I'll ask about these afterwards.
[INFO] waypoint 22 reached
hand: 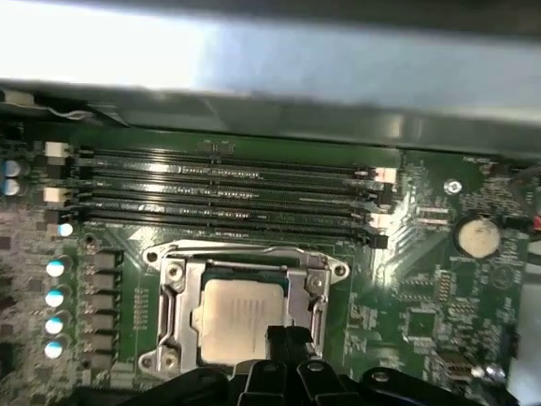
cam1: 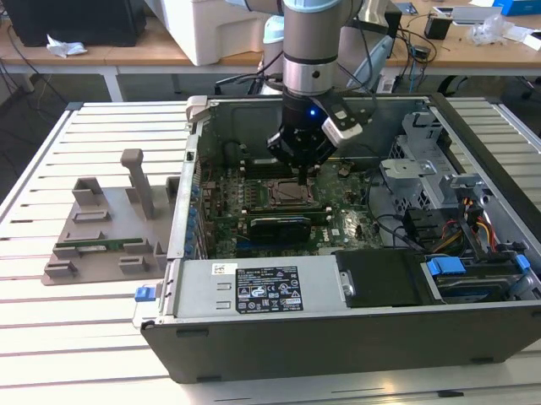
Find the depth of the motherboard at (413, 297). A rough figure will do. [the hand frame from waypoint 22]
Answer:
193 mm
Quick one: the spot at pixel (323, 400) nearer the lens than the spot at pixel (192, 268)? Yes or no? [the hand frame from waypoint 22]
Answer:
yes
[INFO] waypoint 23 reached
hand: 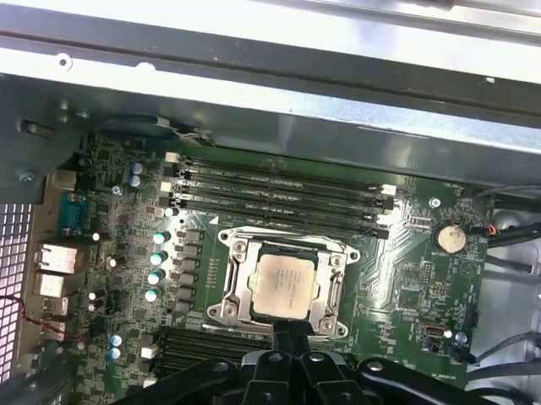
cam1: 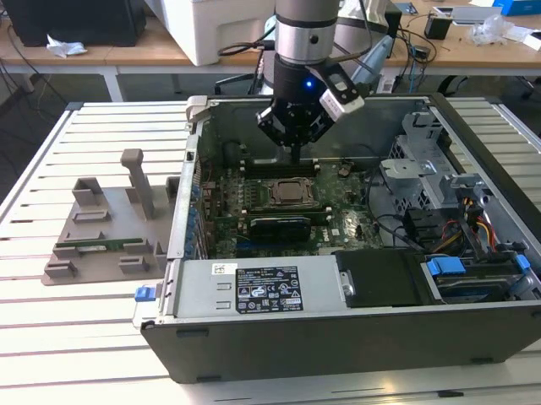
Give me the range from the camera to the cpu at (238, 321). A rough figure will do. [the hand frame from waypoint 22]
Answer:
183 mm
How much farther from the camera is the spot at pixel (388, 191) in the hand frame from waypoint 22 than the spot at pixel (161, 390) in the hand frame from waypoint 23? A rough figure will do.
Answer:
77 mm
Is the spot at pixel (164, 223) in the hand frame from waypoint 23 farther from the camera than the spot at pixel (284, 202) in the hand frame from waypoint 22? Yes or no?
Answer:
yes
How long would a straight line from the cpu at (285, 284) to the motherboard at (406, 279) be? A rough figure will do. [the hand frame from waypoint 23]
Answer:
90 mm
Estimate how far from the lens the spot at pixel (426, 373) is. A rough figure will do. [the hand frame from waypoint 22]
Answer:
198 mm
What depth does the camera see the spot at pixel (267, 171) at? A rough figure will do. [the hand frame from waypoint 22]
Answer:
183 mm
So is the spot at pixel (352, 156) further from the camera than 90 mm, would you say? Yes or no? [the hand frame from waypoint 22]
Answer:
yes
